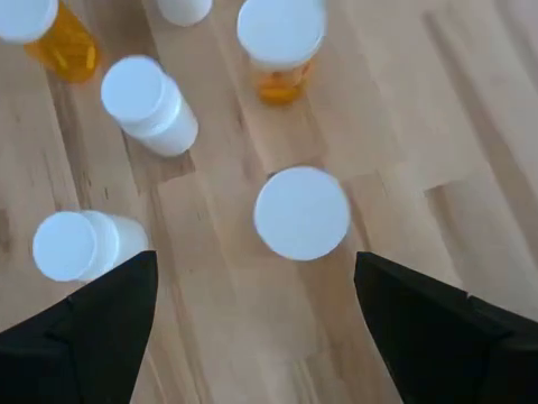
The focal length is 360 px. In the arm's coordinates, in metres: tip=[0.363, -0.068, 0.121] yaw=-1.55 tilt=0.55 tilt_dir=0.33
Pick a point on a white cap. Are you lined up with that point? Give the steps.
White cap: pixel (302, 213)
Going straight down, the gripper lands at: (278, 264)
Offset right in the picture ≈ 0.014 m
Offset up in the picture ≈ 0.025 m
Picture right, in the arm's axes = (cos(yaw), sin(yaw)) = (cos(-1.55), sin(-1.55)) = (0.021, -1.000)
Picture up, in the arm's axes = (-sin(yaw), cos(yaw)) = (1.000, 0.021)
Move = offset right * picture right + offset up * picture up = 0.014 * (0.021, -1.000) + 0.025 * (1.000, 0.021) = (0.025, -0.013) m
Target = tip + move = (0.363, -0.068) + (0.025, -0.013) = (0.388, -0.081) m
Distance to move = sqrt(0.025^2 + (-0.013)^2) = 0.028 m
Lined up (within 0.02 m)? 0.028 >= 0.02, so no
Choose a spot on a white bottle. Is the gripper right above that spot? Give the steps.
White bottle: pixel (145, 102)
Going straight down, the gripper lands at: (278, 264)
Offset right in the picture ≈ -0.064 m
Offset up in the picture ≈ 0.082 m
Picture right, in the arm's axes = (cos(yaw), sin(yaw)) = (cos(-1.55), sin(-1.55)) = (0.021, -1.000)
Picture up, in the arm's axes = (-sin(yaw), cos(yaw)) = (1.000, 0.021)
Move = offset right * picture right + offset up * picture up = -0.064 * (0.021, -1.000) + 0.082 * (1.000, 0.021) = (0.081, 0.066) m
Target = tip + move = (0.363, -0.068) + (0.081, 0.066) = (0.444, -0.002) m
Distance to move = sqrt(0.081^2 + 0.066^2) = 0.104 m
Lined up (within 0.02 m)? 0.104 >= 0.02, so no
